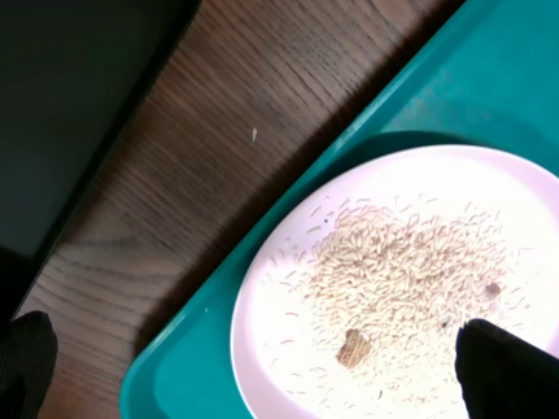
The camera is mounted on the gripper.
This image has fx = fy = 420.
Operator: Which side of the image would the black tray at (7, 47) move toward on its way to the bowl at (454, 173), the left or the right?
A. left B. right
Robot: B. right
Operator: Should the bowl at (454, 173) go down or up in the frame in order to reach the black tray at (7, 47)?
A. up B. down
Robot: A. up
